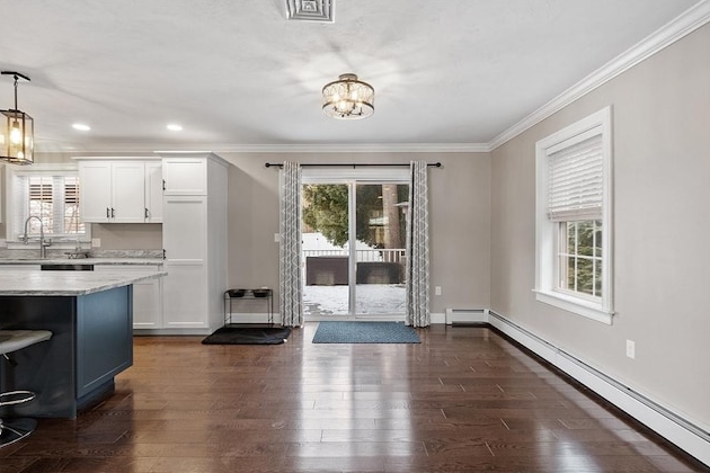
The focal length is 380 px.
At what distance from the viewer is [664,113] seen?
240cm

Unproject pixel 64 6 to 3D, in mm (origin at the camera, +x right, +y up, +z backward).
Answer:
(-1624, 1290, -2140)

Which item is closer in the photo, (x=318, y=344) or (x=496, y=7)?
(x=496, y=7)

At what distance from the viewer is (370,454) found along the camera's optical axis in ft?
7.26

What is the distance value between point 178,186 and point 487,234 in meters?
4.22

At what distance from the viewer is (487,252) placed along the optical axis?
17.9 feet

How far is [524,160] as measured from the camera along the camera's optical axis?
4.37 m

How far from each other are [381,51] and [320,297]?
12.8 ft

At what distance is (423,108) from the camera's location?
3.84 m

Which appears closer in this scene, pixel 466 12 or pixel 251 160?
pixel 466 12

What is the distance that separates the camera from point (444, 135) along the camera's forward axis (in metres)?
4.93

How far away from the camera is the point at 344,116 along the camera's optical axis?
3.14 meters

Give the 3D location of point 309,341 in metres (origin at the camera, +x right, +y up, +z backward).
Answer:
(-0.54, -1.26, -4.54)

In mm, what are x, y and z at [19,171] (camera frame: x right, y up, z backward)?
(-4595, 888, -5239)

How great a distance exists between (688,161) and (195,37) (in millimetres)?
3113

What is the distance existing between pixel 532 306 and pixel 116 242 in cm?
541

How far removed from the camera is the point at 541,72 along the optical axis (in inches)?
118

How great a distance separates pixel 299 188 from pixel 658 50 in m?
3.98

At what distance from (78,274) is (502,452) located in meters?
3.45

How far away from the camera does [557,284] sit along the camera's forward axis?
3879mm

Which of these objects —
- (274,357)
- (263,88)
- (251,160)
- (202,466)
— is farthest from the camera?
(251,160)

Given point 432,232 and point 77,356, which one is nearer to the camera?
point 77,356

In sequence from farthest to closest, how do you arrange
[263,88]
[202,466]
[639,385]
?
[263,88]
[639,385]
[202,466]
